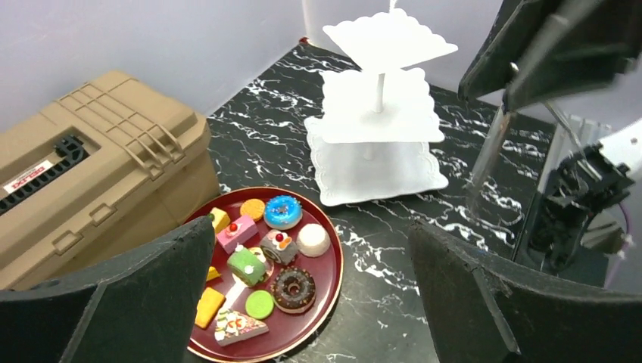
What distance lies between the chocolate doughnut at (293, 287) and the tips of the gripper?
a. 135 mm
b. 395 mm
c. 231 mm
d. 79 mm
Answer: b. 395 mm
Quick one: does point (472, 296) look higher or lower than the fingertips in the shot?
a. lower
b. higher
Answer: a. lower
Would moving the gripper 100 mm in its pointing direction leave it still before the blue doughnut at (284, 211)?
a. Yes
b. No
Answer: a. Yes
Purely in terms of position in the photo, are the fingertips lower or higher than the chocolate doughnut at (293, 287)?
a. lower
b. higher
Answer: b. higher
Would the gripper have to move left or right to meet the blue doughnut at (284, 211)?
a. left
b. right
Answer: a. left
